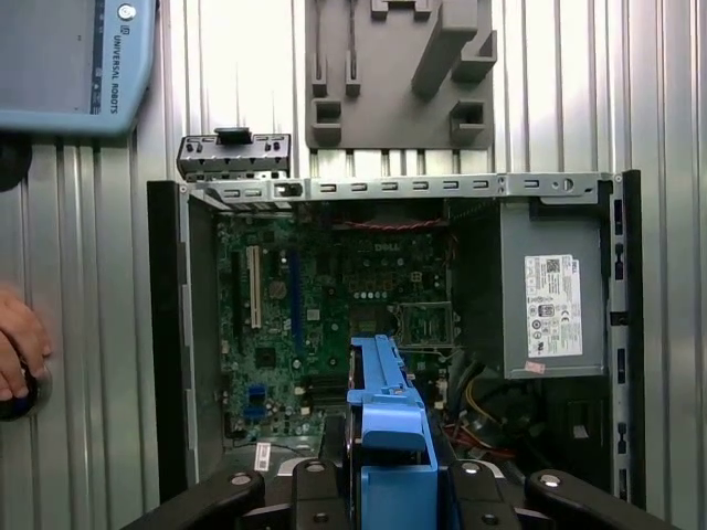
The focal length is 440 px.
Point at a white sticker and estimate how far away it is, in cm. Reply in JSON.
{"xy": [554, 300], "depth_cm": 33.2}
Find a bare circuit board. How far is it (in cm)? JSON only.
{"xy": [305, 287], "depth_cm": 46.6}
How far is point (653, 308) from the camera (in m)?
0.497
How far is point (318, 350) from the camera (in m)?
0.467
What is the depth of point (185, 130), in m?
0.479
